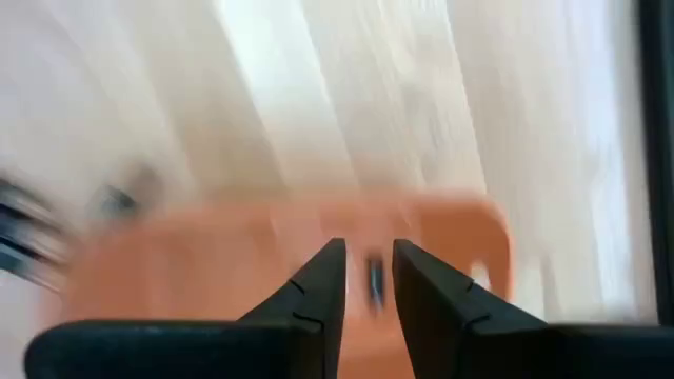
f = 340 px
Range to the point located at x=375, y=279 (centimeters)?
24.4 cm

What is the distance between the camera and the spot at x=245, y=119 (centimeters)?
20.6 cm

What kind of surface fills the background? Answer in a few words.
A pale wooden surface

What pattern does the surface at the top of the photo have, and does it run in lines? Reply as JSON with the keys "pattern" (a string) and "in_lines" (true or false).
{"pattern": "light and slightly darker stripes", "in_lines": true}

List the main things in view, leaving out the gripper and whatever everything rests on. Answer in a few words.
Orange tray, small dark object in it, blurry dark items at left, black edge at right

